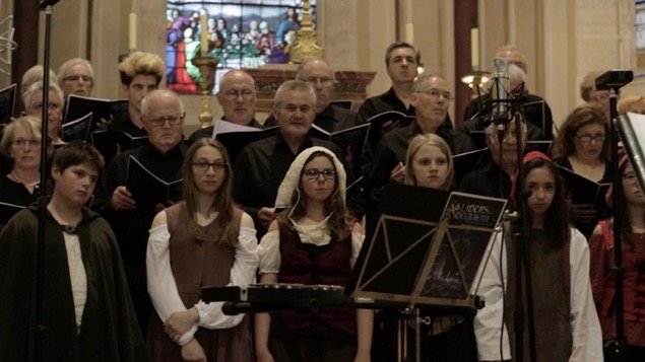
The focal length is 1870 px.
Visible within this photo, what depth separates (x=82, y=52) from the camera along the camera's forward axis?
14964 millimetres

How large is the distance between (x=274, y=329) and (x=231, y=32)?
9.85 meters

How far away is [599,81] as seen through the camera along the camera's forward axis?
7.47 metres

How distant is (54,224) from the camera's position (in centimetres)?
726

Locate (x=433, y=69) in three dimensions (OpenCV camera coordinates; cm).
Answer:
(95, -95, 1600)

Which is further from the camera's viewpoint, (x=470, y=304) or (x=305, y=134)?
(x=305, y=134)

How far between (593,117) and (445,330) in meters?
1.75

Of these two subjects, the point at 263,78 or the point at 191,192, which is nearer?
the point at 191,192

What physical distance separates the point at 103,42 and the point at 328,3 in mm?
2378

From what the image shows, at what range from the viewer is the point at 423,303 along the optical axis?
591 cm

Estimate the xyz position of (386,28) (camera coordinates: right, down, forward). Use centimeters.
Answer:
(55, -131, 1613)

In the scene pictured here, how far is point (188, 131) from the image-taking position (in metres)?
15.2

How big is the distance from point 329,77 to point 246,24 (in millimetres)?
7237

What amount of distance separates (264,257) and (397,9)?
8.75 meters

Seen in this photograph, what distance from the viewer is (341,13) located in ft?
53.9

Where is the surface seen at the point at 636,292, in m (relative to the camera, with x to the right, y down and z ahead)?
(1.31, 0.47, 7.84)

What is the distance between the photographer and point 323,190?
7827mm

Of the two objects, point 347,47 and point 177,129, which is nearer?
point 177,129

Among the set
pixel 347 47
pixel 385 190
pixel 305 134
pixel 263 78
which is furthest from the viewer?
pixel 347 47

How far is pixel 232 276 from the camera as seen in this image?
299 inches

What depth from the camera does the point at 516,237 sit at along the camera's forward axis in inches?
282

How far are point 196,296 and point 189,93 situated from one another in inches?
353

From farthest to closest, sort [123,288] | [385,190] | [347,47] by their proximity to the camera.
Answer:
1. [347,47]
2. [123,288]
3. [385,190]
